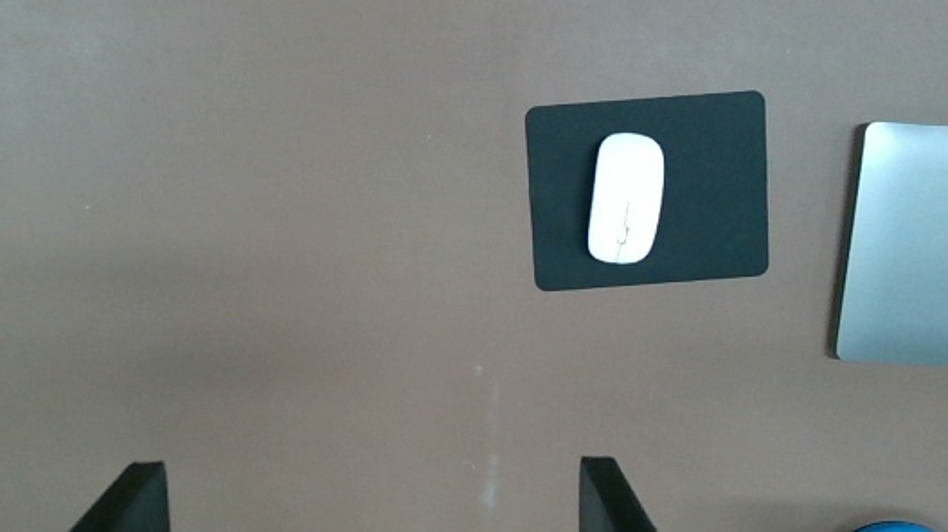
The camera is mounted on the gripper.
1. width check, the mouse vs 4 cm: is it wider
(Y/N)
Y
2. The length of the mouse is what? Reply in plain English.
The maximum extent of the mouse is roughly 11.0 cm.
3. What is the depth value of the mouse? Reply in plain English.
Measured from the camera, the mouse is 59.0 cm away.
